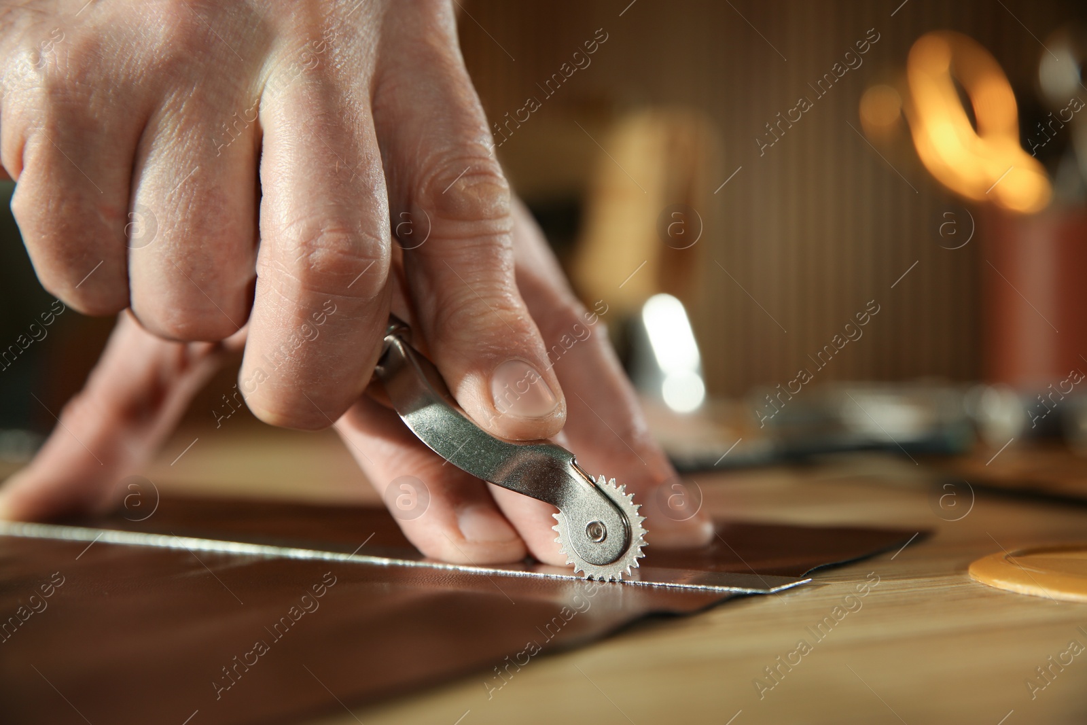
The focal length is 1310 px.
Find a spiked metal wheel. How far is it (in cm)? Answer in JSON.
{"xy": [632, 532], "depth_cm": 18.3}
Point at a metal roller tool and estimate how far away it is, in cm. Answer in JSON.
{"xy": [516, 464], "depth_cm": 18.9}
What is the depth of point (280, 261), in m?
0.186
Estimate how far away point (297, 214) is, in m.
0.185
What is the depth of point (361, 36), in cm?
19.8
